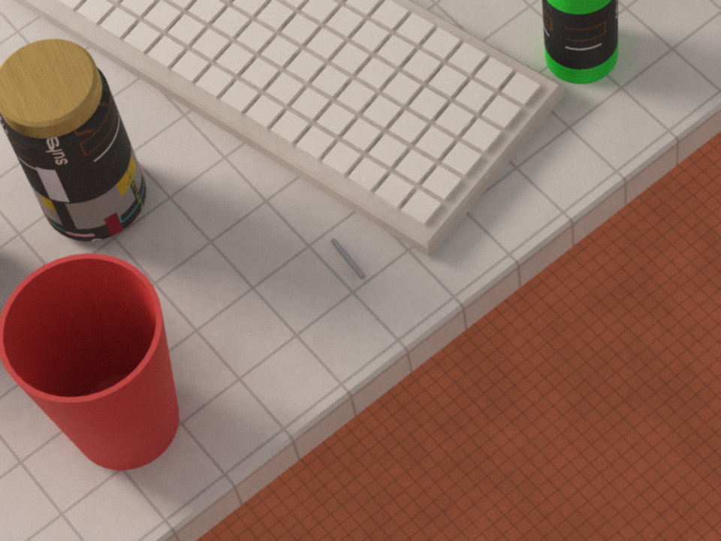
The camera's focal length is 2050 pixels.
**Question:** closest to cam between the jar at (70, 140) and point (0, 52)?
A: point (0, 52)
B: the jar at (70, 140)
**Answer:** B

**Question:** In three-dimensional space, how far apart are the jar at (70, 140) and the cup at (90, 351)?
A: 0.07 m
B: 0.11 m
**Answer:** B

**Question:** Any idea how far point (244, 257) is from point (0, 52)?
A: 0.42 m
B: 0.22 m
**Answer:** B

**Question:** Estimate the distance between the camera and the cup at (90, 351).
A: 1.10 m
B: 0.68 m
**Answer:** A

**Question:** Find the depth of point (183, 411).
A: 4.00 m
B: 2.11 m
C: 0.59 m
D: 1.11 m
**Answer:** D

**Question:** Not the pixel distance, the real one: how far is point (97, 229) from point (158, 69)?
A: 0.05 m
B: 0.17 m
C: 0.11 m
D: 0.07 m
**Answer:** C

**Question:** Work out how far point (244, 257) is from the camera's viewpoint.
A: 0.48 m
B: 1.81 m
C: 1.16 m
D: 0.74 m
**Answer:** C

